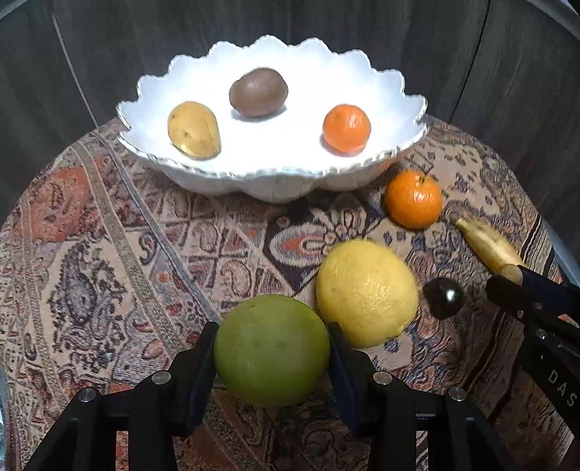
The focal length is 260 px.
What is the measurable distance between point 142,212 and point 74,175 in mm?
140

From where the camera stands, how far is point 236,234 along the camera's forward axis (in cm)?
18.8

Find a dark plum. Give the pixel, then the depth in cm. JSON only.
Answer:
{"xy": [443, 296], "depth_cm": 14.8}

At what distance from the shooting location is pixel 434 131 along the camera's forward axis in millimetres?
287

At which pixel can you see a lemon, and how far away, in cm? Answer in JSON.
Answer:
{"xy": [365, 292], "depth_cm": 11.7}

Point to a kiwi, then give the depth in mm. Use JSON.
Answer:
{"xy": [257, 92], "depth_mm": 236}

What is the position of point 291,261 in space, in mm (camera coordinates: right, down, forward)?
(1, 18, 179)

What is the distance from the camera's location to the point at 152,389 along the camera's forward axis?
6.1 centimetres

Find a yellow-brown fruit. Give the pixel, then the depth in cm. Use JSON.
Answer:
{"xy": [193, 129], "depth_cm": 20.4}

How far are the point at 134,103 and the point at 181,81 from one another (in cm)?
8.0

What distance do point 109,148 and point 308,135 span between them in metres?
0.23

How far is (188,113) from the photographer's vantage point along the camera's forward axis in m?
0.21

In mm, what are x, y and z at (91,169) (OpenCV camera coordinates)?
(-222, -82, 230)

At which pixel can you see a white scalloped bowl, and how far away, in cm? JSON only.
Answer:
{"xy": [376, 83], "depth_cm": 25.4}

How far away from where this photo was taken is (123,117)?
0.18m

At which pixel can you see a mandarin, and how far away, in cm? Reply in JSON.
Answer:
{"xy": [346, 128], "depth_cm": 20.9}

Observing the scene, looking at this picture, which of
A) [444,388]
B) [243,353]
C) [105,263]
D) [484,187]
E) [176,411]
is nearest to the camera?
[176,411]

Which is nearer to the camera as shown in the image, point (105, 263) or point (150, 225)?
point (105, 263)

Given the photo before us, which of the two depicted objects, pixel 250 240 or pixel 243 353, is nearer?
pixel 243 353

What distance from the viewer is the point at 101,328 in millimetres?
138

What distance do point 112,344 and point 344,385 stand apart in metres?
0.15

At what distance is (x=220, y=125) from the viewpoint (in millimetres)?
257

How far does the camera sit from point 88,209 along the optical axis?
0.20 m
